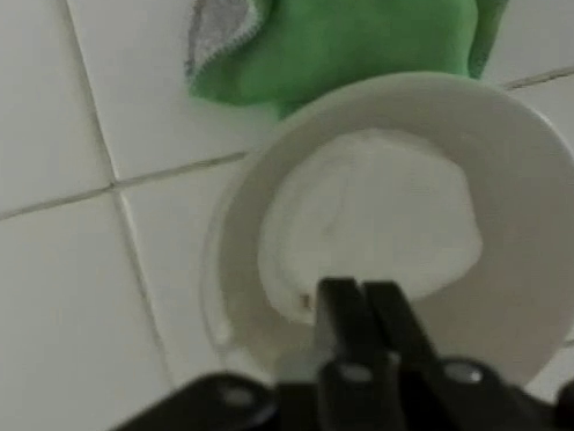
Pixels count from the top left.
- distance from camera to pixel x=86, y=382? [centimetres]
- 33.2 centimetres.
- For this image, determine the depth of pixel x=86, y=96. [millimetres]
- 298 millimetres.
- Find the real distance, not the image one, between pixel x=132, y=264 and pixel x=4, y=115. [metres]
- 0.073 metres.
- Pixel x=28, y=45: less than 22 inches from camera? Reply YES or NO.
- YES.
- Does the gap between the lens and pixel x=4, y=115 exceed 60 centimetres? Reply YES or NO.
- NO.
